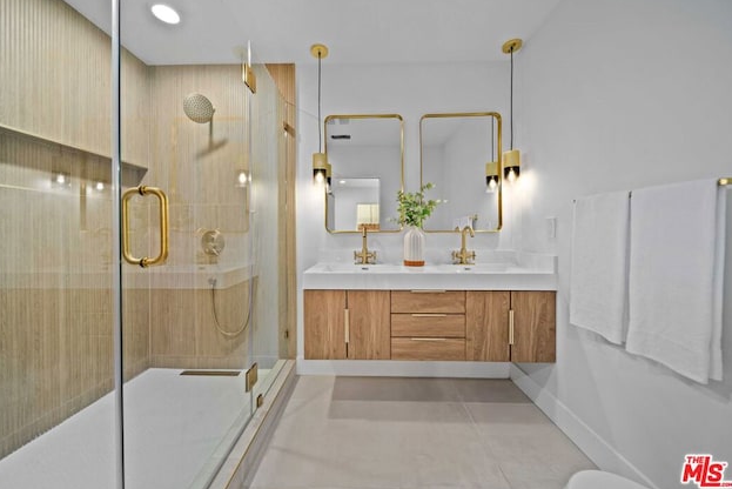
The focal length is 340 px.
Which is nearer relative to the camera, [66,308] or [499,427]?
[66,308]

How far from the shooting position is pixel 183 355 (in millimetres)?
1271

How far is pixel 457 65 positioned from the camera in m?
2.50

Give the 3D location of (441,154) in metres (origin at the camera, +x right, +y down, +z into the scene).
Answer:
(0.56, -0.67, 2.53)

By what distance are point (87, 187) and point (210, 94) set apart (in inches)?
23.9

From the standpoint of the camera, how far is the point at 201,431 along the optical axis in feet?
4.28

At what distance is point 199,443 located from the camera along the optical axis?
4.21 ft

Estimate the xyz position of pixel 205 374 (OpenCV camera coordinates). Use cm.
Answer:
(-65, 53, 136)

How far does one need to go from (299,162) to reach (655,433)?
244cm

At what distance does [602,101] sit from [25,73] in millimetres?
2140

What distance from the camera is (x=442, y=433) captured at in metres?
1.81

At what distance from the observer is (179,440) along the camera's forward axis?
119cm

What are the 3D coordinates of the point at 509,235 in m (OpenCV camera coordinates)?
(1.06, -0.07, 2.49)

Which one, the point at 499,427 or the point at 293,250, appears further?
the point at 293,250

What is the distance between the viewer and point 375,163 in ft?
8.34

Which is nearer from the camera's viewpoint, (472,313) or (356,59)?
(472,313)

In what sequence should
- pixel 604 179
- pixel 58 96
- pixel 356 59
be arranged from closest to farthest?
1. pixel 58 96
2. pixel 604 179
3. pixel 356 59

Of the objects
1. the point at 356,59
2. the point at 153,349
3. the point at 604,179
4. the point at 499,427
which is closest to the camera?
the point at 153,349

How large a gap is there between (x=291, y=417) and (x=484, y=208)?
1.92 m

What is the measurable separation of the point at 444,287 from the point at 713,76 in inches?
51.0

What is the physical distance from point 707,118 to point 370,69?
1.99 m

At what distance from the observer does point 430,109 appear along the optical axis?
8.28ft

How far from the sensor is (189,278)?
128 cm
